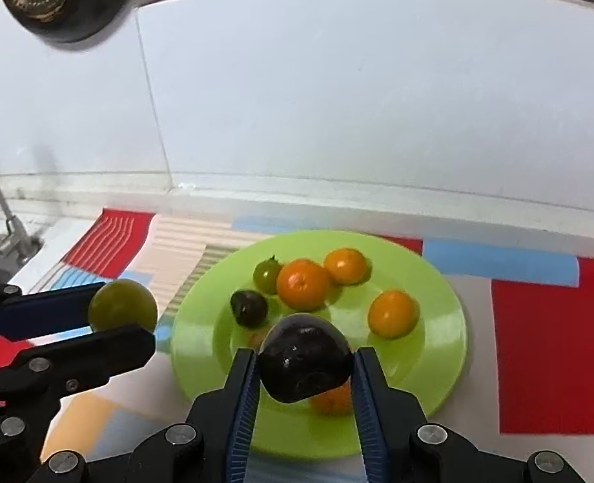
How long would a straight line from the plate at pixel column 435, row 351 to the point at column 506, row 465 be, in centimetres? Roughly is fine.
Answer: Around 20 centimetres, point to point.
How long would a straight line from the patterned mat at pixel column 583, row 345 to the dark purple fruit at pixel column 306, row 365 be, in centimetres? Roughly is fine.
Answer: Around 27 centimetres, point to point.
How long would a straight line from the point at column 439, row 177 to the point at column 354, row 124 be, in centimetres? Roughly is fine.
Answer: Around 9 centimetres, point to point.
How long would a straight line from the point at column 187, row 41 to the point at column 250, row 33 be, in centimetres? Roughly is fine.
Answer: Around 6 centimetres, point to point.
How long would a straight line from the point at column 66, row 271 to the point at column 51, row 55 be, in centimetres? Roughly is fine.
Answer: Around 25 centimetres, point to point.
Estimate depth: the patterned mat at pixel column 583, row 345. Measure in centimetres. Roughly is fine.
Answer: The patterned mat at pixel column 583, row 345 sits about 25 centimetres away.
